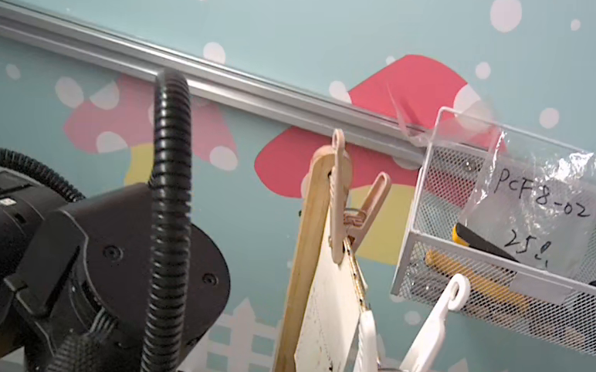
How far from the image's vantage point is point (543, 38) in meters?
0.495

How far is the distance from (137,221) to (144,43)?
0.404 metres

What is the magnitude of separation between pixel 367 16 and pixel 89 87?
0.311 m

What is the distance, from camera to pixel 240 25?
0.571m

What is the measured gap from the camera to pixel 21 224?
11.23 inches

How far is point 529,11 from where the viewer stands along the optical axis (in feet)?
1.610

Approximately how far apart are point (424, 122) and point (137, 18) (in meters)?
0.305

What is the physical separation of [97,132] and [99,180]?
56 mm

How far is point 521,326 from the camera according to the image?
45.1 centimetres

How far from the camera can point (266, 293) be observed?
68.4 cm

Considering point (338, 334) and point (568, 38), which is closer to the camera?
point (338, 334)

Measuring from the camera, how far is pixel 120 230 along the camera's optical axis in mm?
223

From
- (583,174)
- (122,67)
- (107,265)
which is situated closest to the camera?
(107,265)

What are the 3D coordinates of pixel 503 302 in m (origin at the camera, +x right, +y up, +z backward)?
(0.189, -0.099, -0.440)

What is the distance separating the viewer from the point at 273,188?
0.628m

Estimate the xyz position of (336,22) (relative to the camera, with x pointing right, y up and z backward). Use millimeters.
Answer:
(44, 148, -544)

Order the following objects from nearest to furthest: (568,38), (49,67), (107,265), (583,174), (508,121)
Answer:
1. (107,265)
2. (583,174)
3. (568,38)
4. (508,121)
5. (49,67)

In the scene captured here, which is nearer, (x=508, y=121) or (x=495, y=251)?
(x=495, y=251)

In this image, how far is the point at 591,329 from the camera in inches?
16.69

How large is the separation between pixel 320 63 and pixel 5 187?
0.328 meters

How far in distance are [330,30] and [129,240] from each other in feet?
1.241

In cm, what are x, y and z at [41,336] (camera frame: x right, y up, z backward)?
(-10.4, -6.1, -24.1)
